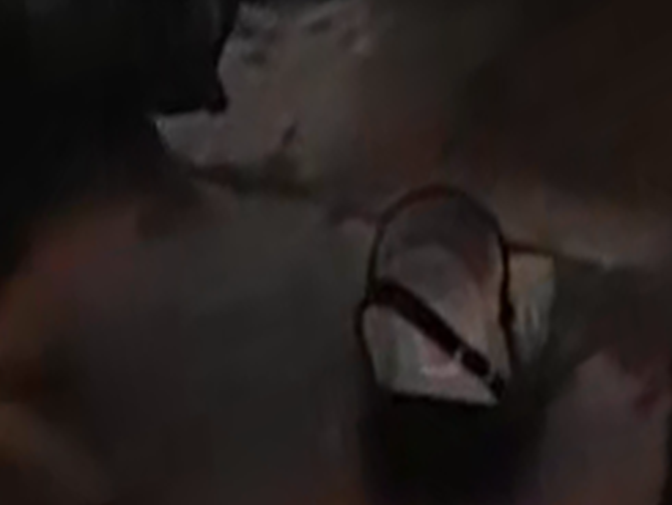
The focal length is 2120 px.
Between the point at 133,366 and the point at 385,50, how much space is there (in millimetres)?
500

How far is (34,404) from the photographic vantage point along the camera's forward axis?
39.57 inches

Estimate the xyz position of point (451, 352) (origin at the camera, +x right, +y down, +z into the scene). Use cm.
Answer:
(6.3, 5.5, 116.5)

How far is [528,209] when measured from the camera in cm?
154.2

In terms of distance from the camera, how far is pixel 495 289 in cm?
112.7

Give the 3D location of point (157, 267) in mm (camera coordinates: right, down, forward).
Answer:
(-96, 8, 1143)

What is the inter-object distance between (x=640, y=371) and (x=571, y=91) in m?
0.399

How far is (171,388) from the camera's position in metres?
1.089

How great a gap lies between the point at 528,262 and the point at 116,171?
1.505 feet

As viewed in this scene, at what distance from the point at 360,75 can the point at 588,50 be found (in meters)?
0.212

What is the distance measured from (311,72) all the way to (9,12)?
2.305 feet

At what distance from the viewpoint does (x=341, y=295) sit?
1230 mm

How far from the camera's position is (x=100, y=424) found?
1.048 meters

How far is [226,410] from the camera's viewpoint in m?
1.104

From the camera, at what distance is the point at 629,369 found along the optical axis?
1.238m

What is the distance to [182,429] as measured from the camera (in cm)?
108.3

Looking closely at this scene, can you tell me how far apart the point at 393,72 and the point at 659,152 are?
223 mm

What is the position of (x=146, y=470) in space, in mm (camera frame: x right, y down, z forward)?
(-96, 111, 1082)
